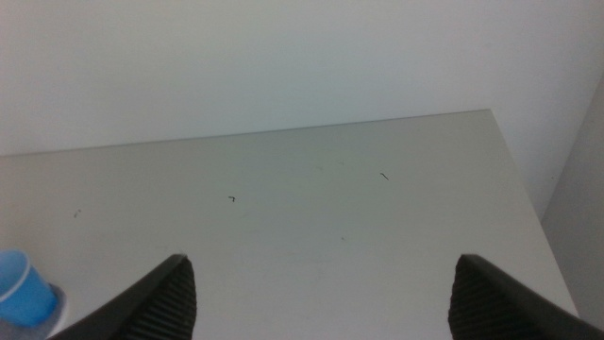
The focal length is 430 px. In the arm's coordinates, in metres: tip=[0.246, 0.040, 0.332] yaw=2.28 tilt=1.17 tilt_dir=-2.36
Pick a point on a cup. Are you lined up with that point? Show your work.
Cup: at (28, 298)
Where the gripper would land if it went straight down: below the image
Offset right in the image: about -0.335 m
Offset up in the image: about 0.161 m
Image right, in the arm's axes = (cos(yaw), sin(yaw)) = (cos(2.28), sin(2.28)) = (-0.651, 0.759)
Image up, in the arm's axes = (-sin(yaw), cos(yaw)) = (-0.759, -0.651)
Move = offset right * image right + offset up * image up = -0.335 * (-0.651, 0.759) + 0.161 * (-0.759, -0.651) = (0.096, -0.359) m
New position = tip + move = (0.246, 0.040) + (0.096, -0.359) = (0.342, -0.319) m
Distance to move = sqrt(0.096^2 + (-0.359)^2) = 0.372 m
Lined up (within 0.02 m)? 0.372 >= 0.02, so no
